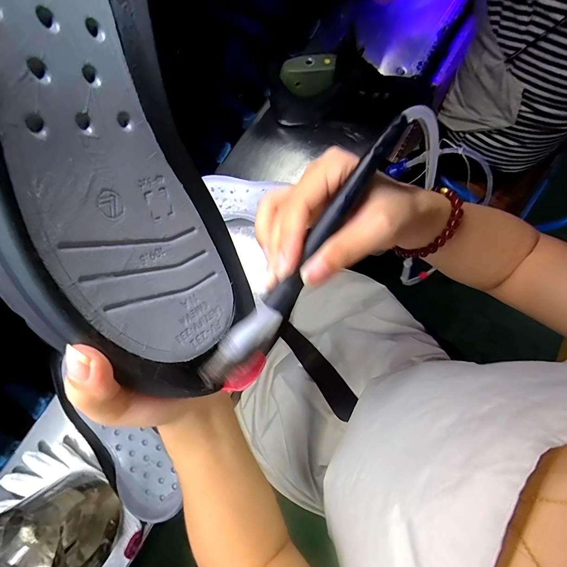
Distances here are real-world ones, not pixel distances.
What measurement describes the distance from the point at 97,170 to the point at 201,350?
0.113 metres

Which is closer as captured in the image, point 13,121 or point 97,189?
point 13,121

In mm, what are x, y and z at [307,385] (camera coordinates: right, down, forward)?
(31, 132, 397)

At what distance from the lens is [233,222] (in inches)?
20.96

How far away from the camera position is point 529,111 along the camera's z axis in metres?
0.511

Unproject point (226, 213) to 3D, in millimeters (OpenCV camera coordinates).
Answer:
(-95, -117, 513)

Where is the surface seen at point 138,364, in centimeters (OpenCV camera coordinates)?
(-7.3, 4.1, 15.4)

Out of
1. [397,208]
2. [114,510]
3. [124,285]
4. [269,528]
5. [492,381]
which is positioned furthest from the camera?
[114,510]

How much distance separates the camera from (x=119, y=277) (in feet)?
0.514

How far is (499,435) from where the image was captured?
158mm

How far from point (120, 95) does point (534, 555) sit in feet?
0.974

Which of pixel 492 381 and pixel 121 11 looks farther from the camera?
pixel 492 381

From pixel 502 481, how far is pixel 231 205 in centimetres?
48.9

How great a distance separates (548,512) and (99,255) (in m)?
0.254

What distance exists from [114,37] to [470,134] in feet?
2.291

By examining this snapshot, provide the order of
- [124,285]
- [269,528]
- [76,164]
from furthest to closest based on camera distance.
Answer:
[269,528], [124,285], [76,164]

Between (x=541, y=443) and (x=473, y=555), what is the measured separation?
0.058 metres

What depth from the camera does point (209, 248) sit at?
8.17 inches

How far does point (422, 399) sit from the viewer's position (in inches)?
9.30

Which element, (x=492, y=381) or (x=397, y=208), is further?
(x=492, y=381)

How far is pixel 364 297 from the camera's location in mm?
528

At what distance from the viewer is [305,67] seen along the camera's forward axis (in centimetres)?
47.7

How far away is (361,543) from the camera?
20.1 centimetres
